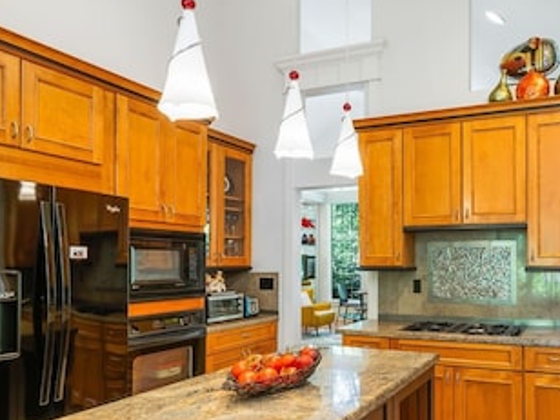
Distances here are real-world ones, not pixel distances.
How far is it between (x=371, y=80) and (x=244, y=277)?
2.15 m

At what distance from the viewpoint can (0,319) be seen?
2.36 metres

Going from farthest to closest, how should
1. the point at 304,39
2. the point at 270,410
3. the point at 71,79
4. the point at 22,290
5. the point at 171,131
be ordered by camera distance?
1. the point at 304,39
2. the point at 171,131
3. the point at 71,79
4. the point at 22,290
5. the point at 270,410

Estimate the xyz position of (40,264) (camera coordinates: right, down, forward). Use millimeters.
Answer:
(-1054, 273, 2507)

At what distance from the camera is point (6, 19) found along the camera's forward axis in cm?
352

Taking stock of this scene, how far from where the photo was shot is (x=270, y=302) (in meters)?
4.58

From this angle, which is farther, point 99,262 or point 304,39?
point 304,39

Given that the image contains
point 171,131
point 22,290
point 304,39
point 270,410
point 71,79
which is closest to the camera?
point 270,410

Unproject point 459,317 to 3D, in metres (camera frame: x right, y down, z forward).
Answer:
(1.39, 0.83, 3.49)

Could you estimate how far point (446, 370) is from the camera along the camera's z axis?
291 cm

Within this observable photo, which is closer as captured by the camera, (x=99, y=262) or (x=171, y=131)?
(x=99, y=262)

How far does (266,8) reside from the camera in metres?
4.96

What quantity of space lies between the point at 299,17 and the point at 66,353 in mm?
3566

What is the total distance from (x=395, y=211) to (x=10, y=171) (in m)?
2.31

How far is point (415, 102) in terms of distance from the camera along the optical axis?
153 inches

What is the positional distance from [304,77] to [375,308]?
7.20 ft

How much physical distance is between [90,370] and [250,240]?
7.30 feet

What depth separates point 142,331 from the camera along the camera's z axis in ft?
11.0

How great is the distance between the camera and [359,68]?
14.0 feet

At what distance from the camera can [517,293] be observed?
10.7 feet

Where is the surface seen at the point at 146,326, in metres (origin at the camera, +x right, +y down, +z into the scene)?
(-0.83, 0.78, 3.37)

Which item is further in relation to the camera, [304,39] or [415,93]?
[304,39]

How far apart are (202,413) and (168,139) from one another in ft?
8.61
